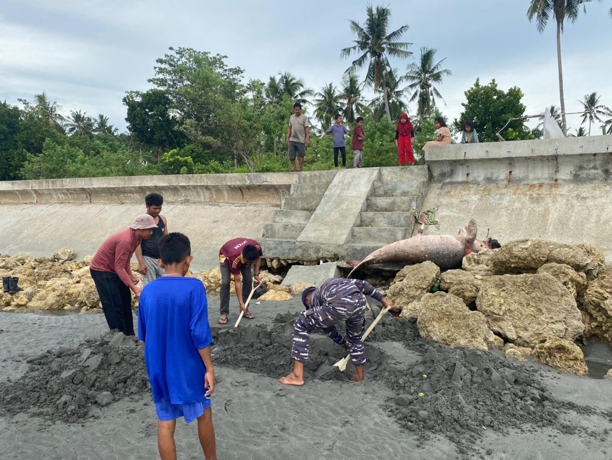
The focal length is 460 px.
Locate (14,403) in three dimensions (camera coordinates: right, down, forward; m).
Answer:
(-2.16, 1.29, 3.39)

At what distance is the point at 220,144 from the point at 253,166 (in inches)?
209

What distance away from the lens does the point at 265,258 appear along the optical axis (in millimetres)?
7934

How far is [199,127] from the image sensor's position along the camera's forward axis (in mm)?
25562

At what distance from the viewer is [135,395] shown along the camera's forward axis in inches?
136

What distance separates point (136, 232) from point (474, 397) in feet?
10.9

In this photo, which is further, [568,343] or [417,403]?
[568,343]

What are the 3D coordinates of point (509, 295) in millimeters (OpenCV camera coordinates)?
(2088, 669, 4691)

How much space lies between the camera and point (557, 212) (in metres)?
6.93

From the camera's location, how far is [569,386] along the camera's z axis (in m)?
3.56

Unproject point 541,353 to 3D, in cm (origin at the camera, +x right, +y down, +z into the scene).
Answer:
(208, 109, 404)

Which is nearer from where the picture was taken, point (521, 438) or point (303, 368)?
point (521, 438)

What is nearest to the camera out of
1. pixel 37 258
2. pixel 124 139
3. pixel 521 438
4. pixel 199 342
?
pixel 199 342

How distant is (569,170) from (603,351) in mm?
3665

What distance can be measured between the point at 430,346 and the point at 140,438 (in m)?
2.55

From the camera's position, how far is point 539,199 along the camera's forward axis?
7215 millimetres

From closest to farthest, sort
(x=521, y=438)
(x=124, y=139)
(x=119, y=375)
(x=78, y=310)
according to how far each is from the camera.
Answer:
(x=521, y=438)
(x=119, y=375)
(x=78, y=310)
(x=124, y=139)

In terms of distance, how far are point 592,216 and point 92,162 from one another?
2033cm

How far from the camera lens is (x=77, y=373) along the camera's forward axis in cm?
360

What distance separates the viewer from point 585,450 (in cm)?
268

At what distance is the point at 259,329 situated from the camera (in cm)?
462

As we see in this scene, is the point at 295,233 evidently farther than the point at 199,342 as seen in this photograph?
Yes

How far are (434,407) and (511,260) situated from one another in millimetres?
2891
